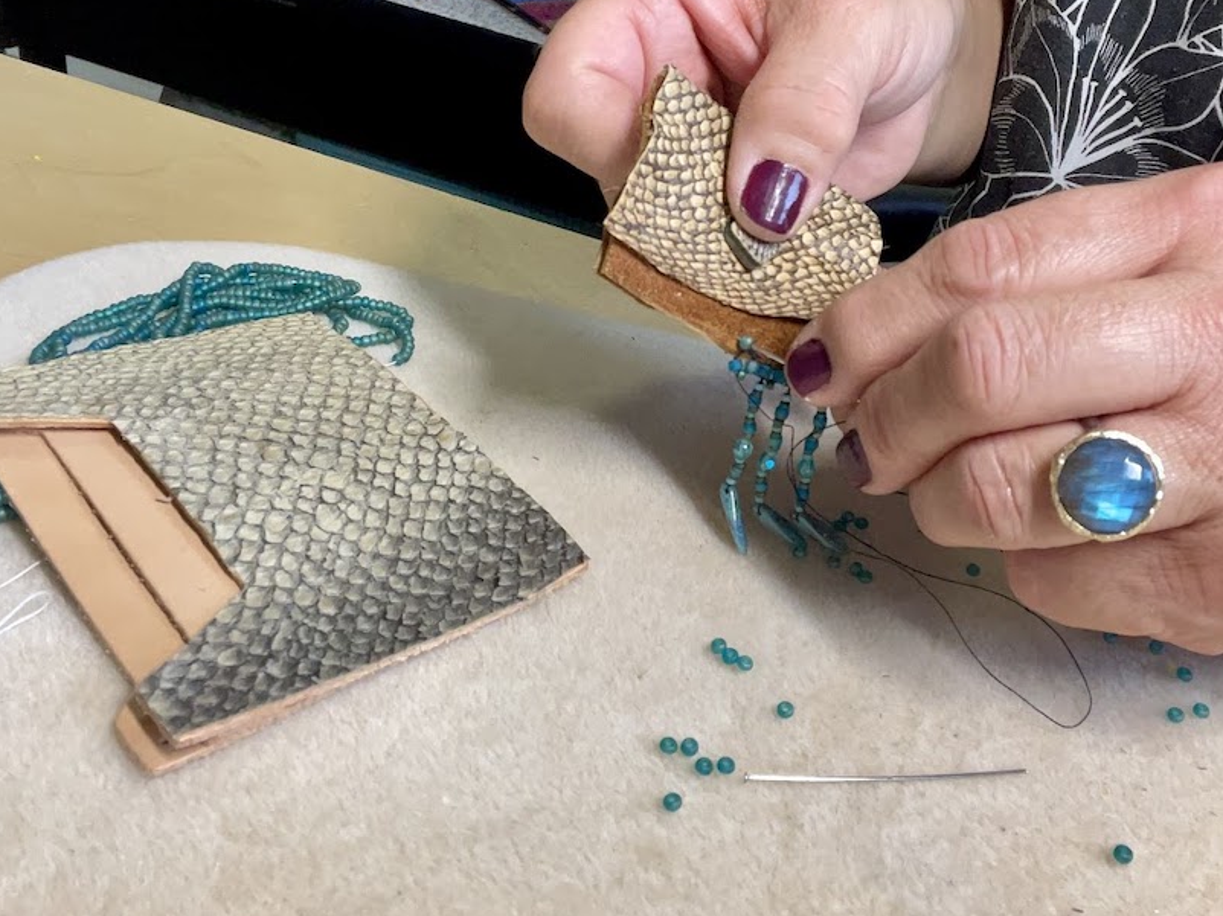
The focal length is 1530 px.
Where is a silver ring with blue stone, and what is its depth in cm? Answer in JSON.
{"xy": [1106, 483], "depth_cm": 23.3}
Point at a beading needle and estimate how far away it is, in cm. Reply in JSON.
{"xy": [886, 776], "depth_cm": 25.7}
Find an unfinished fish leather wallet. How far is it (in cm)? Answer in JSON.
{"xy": [247, 518], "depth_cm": 26.4}
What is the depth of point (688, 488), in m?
0.32
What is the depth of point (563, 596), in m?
0.28
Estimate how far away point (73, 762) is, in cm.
23.8
